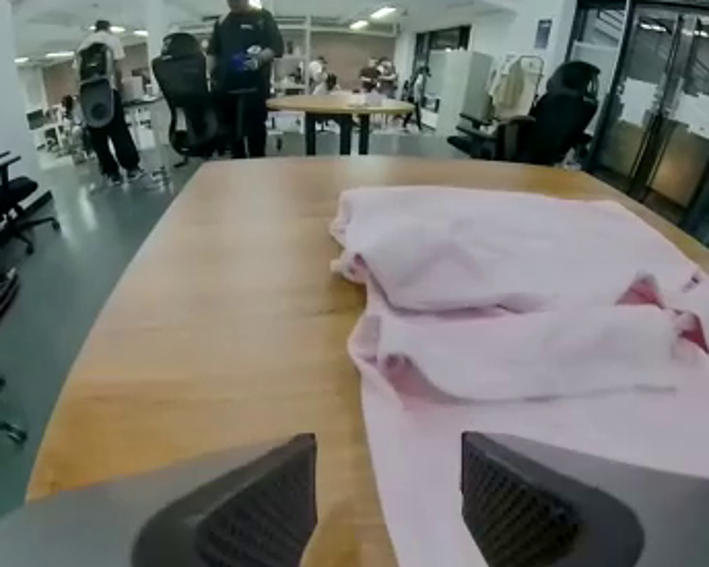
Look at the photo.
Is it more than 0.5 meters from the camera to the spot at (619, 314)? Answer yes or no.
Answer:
no
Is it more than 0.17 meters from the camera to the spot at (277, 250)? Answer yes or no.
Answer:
yes
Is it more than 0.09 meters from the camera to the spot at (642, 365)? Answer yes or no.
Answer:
yes
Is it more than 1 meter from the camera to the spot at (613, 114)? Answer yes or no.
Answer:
yes
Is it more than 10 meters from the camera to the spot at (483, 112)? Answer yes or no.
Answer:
no
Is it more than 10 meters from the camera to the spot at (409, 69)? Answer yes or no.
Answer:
no
